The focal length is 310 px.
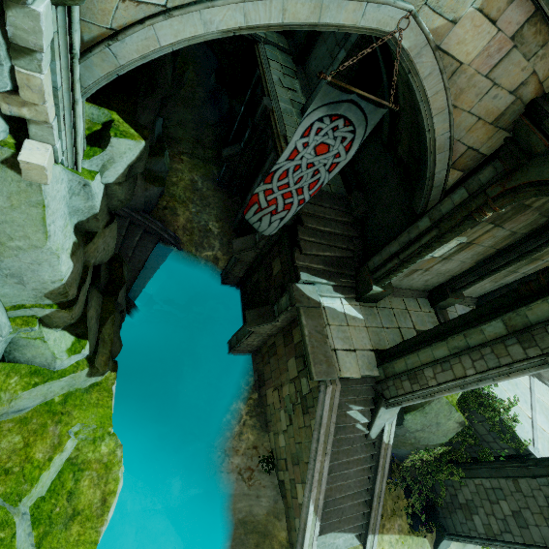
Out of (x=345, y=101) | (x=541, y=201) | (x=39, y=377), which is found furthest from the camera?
(x=541, y=201)

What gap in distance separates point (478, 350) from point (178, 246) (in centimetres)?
1250

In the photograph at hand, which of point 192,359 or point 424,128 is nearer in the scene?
point 424,128

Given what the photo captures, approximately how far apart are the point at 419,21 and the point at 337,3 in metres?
1.44

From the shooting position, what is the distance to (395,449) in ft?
40.1

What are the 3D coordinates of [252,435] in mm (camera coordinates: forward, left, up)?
(11906, 825, -6029)

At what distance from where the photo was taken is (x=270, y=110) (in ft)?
44.6

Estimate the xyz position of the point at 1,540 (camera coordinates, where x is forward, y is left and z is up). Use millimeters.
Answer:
(6236, 5273, -5136)

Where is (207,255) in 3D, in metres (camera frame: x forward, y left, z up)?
(15.42, 3.31, 0.99)

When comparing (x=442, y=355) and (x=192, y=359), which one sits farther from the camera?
(x=192, y=359)

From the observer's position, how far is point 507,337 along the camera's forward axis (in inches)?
269

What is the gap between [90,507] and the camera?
296 inches

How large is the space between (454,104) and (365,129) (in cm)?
200

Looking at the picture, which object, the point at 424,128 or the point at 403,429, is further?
the point at 403,429

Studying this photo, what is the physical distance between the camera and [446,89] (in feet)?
19.5

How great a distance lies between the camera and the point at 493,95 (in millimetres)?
6410

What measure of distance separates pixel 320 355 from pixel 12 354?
7.66 metres

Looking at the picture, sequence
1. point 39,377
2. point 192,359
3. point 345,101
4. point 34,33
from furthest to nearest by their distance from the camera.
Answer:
point 192,359 > point 39,377 > point 345,101 > point 34,33

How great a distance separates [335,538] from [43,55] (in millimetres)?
13685

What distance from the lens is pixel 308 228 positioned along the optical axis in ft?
35.8

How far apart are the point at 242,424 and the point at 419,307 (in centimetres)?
843

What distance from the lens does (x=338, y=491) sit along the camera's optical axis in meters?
9.96

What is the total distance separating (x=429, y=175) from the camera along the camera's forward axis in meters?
8.27
